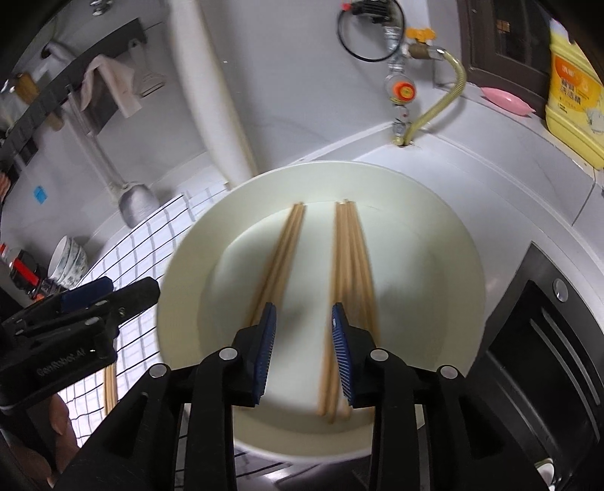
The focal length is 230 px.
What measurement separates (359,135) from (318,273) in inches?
11.21

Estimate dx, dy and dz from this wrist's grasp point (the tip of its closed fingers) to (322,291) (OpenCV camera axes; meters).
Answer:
(0.018, -0.003, 0.096)

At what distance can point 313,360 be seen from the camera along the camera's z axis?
18.7 centimetres

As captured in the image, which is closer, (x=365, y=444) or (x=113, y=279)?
(x=365, y=444)

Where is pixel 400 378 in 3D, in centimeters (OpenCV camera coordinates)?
(3.2, 4.0, 6.3)

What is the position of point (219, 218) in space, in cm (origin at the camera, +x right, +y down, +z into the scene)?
(-10.0, -4.6, 26.3)

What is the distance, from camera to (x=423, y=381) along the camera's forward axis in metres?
0.067

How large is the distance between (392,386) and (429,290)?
0.550 feet

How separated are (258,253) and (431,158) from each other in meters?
0.360

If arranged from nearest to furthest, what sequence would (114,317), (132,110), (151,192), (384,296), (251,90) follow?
(114,317)
(384,296)
(251,90)
(132,110)
(151,192)

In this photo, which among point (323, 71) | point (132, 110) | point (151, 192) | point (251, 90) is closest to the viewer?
point (251, 90)

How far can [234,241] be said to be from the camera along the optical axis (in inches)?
11.39

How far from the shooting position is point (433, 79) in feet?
0.875

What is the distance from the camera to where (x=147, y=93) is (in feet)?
0.953

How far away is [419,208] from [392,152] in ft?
0.753

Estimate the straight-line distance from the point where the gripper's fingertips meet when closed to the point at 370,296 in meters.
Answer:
0.098

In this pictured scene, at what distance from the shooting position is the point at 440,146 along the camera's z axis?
0.341 meters

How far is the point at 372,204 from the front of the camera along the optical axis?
0.271 m

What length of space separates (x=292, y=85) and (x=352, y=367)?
0.331m

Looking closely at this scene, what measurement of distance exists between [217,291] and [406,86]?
1.295ft

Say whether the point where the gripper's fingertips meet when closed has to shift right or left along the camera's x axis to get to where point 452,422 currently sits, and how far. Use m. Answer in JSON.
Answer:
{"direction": "right", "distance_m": 0.041}

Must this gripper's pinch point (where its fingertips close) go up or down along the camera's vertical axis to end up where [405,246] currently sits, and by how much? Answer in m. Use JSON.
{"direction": "up", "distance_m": 0.048}

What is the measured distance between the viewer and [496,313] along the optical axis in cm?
18.7

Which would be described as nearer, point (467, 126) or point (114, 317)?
point (114, 317)

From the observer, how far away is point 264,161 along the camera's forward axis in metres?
0.317

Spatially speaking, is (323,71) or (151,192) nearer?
(323,71)

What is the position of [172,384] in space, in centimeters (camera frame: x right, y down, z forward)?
(-4.5, 4.4, 6.2)
